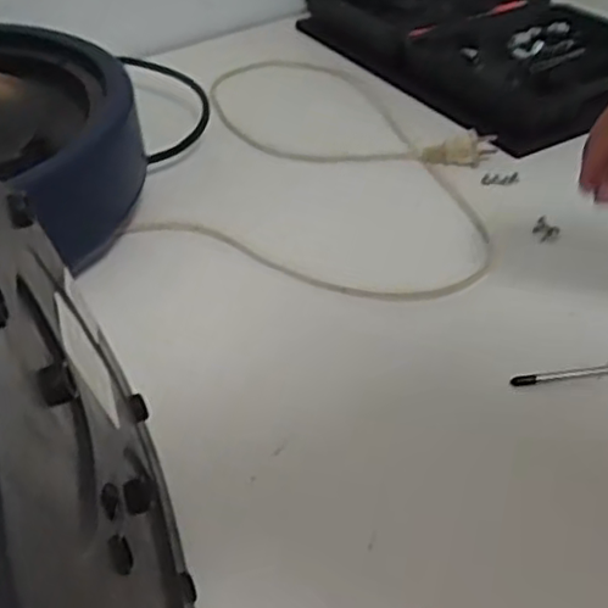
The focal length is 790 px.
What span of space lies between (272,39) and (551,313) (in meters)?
0.481

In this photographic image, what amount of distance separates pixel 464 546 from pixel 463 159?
33.4cm

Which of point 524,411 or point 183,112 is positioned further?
point 183,112

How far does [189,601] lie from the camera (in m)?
0.326

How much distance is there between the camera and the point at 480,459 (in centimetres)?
41.2

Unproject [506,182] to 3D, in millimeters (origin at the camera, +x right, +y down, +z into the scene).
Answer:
(155, -94, 603)

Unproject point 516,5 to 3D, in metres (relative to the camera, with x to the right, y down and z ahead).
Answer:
(0.216, -0.304, 0.794)

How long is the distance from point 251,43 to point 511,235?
0.404m

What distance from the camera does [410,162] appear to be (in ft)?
2.018

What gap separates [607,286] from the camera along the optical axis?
1.705 ft

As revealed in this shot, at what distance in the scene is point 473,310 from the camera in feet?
1.620

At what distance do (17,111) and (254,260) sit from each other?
201 millimetres

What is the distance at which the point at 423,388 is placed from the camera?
44.9 cm

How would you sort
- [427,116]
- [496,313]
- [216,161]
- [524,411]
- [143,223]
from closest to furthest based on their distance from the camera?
[524,411]
[496,313]
[143,223]
[216,161]
[427,116]

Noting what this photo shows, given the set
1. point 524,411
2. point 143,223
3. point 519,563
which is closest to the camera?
point 519,563

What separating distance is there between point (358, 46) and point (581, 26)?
225mm

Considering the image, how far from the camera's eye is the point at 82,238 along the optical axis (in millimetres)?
516

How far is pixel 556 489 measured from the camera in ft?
1.304

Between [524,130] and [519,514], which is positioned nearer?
[519,514]

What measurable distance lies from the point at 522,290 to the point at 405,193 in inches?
5.25

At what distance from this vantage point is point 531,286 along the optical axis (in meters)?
0.515

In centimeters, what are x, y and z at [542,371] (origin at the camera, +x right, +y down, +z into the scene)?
(13.4, 3.7, 44.2)

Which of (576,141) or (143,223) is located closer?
(143,223)
